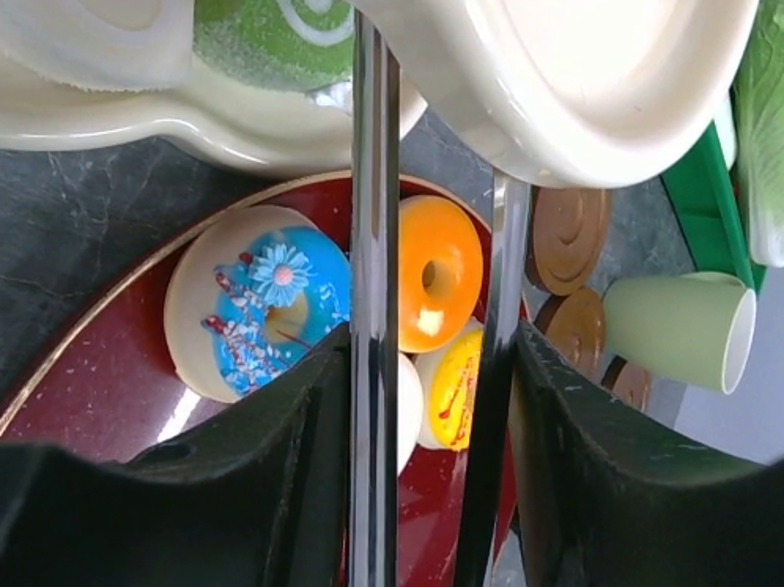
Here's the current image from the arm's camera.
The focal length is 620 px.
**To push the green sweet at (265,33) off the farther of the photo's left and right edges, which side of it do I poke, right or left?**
left

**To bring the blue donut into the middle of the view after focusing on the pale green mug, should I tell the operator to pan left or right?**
left

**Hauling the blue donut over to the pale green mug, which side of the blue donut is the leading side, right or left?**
right

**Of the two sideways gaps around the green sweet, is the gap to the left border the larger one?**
no

